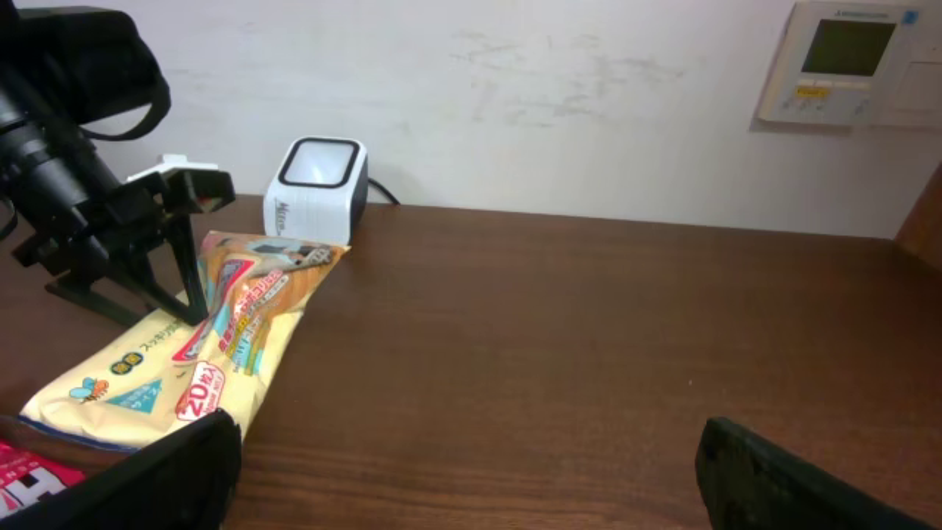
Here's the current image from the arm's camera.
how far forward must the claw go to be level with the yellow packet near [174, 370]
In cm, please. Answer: 17.2
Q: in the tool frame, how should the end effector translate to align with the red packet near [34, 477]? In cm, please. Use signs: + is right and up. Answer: [-21.8, -12.6]
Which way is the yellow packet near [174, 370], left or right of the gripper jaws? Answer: left
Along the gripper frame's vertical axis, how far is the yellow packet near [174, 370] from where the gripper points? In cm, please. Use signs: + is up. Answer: -11.5
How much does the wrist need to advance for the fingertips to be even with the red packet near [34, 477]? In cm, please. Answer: 9.9
